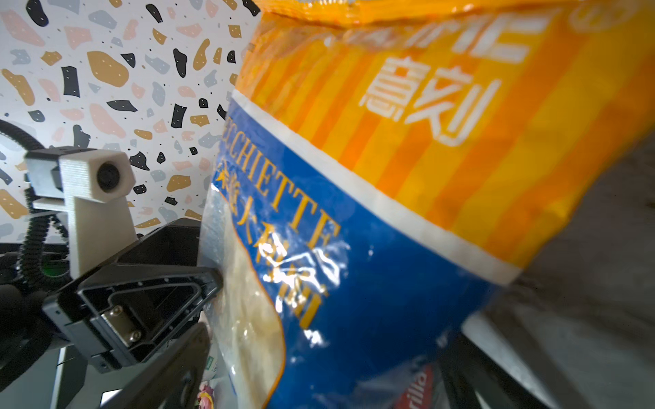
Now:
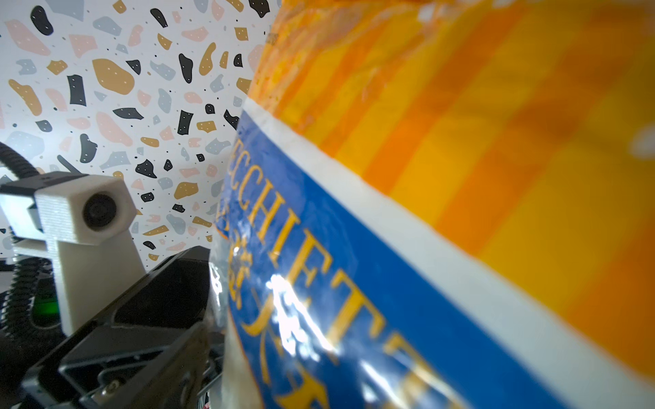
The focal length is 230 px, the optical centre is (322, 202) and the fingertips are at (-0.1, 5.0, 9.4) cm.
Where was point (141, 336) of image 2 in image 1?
[142, 270]
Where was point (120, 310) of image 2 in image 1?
[122, 257]
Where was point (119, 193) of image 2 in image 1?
[123, 165]
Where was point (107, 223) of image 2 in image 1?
[112, 187]
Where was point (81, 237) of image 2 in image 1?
[94, 194]
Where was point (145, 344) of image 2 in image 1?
[146, 274]
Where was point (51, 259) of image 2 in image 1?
[67, 213]
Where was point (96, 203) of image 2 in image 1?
[105, 170]
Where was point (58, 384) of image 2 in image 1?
[74, 306]
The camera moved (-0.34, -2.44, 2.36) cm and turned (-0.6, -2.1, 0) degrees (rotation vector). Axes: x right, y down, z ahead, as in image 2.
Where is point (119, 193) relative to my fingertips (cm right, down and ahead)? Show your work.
Same point in image 1: (123, 165)
Lens distortion: small, but non-square pixels can throw off triangulation
Depth ≈ 14.3 cm
Right of the camera = (x - centre x) × depth / focal length = (119 - 322) × 14.3 / 230 = -12.6 cm
Down from the camera = (y - centre y) × depth / focal length = (193 - 202) × 14.3 / 230 = -0.6 cm
Offset = (right, down, depth) - fingertips = (-12.6, -0.6, 14.3) - (-0.1, 5.0, 9.4) = (-12.5, -5.6, 4.9) cm
Would the fingertips close on that exact spot? no
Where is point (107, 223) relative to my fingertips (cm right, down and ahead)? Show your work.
Same point in image 1: (112, 187)
Lens distortion: small
With the camera's turn undone = (112, 187) rotated by (0.6, 2.1, 0) degrees = (127, 185)
Disparity in y = 185 - 223 = -38 px
Pixels from centre = 185 - 202 = -17 px
Depth = (focal length × move down - pixels from centre × move ahead) / disparity = (230 × (-2.44) - (-17) × 2.36) / (-38) = (-561.2 - (-40.12)) / (-38) = -521.08 / (-38) = 13.7 cm
Right of the camera = (x - centre x) × depth / focal length = (107 - 322) × 13.7 / 230 = -12.8 cm
Down from the camera = (y - centre y) × depth / focal length = (223 - 202) × 13.7 / 230 = 1.3 cm
Offset = (right, down, depth) - fingertips = (-12.8, 1.3, 13.7) - (-0.1, 5.0, 9.4) = (-12.7, -3.7, 4.3) cm
Would the fingertips close on that exact spot? no
